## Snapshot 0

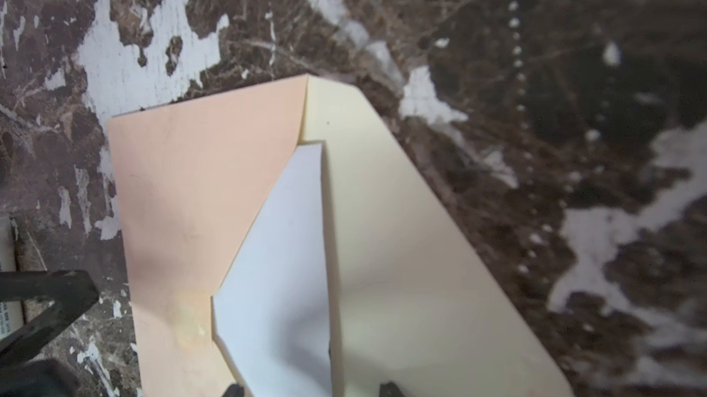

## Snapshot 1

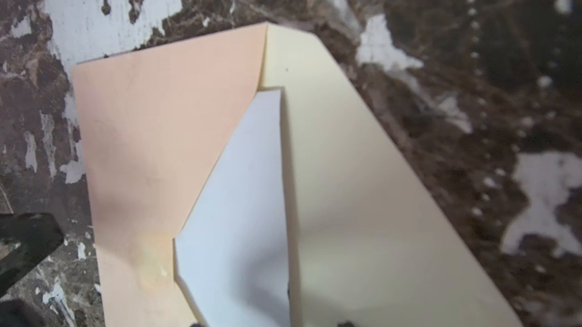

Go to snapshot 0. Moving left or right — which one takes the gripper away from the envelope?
Right
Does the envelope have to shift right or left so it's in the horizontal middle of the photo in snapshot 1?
Right
